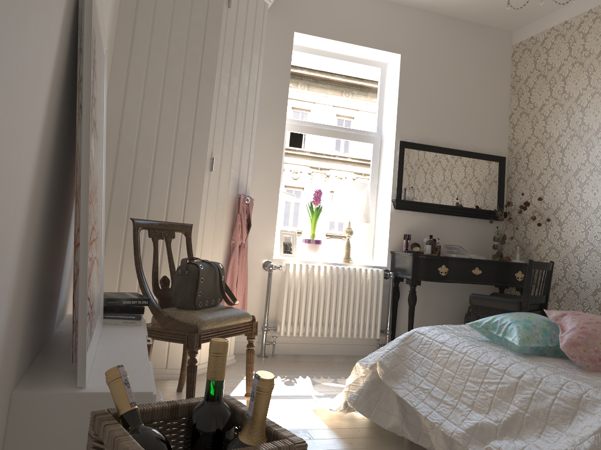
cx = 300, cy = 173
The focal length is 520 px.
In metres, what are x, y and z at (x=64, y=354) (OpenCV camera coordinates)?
(-0.73, 0.57, 1.61)

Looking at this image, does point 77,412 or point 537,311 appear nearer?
point 77,412

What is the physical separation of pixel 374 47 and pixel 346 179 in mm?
1131

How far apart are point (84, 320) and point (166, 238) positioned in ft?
4.71

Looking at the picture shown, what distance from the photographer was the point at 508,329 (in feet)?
6.76

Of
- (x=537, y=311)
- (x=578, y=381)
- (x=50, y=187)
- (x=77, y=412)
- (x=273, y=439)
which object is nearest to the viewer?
(x=273, y=439)

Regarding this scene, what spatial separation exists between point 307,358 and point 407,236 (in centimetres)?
127

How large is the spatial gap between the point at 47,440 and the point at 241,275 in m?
2.16

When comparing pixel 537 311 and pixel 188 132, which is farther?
pixel 537 311

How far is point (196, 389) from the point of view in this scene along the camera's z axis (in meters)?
2.81

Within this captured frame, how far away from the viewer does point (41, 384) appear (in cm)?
131

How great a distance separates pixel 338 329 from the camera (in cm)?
382

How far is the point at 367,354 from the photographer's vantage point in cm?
403

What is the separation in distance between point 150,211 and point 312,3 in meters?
2.20

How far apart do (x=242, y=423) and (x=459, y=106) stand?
3.99 metres

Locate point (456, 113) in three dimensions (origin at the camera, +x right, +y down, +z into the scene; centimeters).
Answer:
(135, -51, 450)

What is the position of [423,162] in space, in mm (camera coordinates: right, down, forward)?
(1033, -92, 4351)

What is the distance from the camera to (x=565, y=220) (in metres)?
3.93

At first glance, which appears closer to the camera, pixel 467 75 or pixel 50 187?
pixel 50 187

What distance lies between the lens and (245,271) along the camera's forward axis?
11.5 feet

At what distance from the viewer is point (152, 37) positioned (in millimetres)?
3113

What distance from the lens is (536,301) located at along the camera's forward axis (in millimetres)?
3414

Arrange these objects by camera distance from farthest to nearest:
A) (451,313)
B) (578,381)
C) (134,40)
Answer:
1. (451,313)
2. (134,40)
3. (578,381)
